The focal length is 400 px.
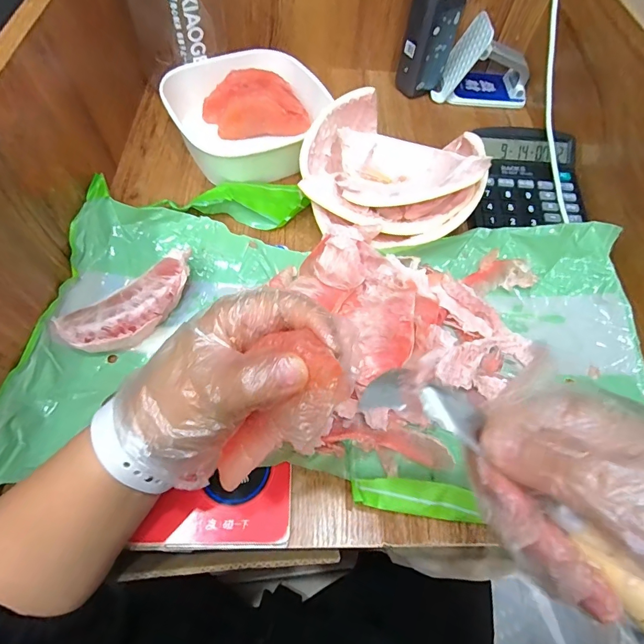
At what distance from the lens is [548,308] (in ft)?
1.212

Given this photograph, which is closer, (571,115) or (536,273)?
(536,273)

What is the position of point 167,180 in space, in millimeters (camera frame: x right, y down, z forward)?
(-167, -152, 436)

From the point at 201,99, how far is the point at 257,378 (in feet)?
1.419

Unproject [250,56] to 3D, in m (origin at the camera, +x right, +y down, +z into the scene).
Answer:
(-0.082, -0.304, 0.462)

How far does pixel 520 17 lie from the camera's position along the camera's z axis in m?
0.522

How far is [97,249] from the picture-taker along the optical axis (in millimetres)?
362

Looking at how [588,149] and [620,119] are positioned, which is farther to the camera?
[588,149]

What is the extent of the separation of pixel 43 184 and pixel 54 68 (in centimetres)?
9.7

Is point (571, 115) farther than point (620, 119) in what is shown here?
Yes

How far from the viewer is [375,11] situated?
511mm

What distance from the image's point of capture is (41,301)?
31.0cm

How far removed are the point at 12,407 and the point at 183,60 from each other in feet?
1.320

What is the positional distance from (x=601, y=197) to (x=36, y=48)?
20.18 inches

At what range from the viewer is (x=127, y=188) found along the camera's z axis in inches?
16.67

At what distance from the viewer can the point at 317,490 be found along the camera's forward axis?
0.287m

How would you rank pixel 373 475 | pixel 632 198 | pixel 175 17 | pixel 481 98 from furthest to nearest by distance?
1. pixel 481 98
2. pixel 175 17
3. pixel 632 198
4. pixel 373 475

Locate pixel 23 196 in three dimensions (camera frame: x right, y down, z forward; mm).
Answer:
(-214, -91, 290)

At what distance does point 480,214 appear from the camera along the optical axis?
1.359 ft

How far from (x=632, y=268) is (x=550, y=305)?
3.03 inches

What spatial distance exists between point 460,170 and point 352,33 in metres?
0.323

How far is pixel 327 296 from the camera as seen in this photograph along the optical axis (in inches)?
12.67

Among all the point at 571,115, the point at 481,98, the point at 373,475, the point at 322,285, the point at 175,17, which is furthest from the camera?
the point at 481,98
